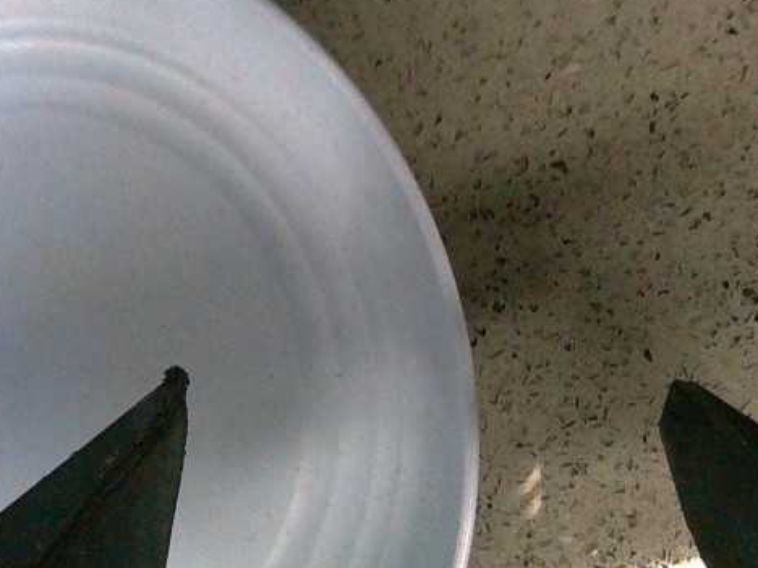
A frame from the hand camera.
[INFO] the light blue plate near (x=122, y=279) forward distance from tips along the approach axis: 5 cm
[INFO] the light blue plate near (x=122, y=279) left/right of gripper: left
